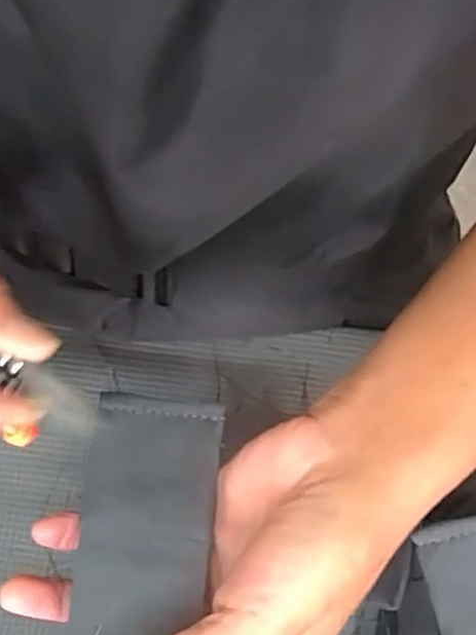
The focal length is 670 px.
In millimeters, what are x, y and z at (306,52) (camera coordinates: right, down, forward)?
(16, -60, 184)

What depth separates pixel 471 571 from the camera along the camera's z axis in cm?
22.0

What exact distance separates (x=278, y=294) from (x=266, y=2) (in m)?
0.166

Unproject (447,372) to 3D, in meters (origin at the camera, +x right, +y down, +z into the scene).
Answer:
(0.063, 0.019, 0.209)

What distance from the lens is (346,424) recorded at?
0.206 meters

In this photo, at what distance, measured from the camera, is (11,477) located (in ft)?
1.034

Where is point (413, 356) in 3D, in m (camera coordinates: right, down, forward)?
(0.055, 0.014, 0.217)

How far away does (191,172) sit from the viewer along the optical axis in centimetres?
20.6

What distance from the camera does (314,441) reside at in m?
0.204

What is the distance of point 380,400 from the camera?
0.689 ft

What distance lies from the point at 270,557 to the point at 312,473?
0.031 meters

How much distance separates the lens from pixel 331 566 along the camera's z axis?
0.565 ft

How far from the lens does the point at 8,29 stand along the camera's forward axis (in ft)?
0.701

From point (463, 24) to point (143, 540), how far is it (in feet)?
0.549

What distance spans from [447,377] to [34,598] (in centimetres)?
14.9

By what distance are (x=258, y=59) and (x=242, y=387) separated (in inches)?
7.43

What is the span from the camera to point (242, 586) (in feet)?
0.577
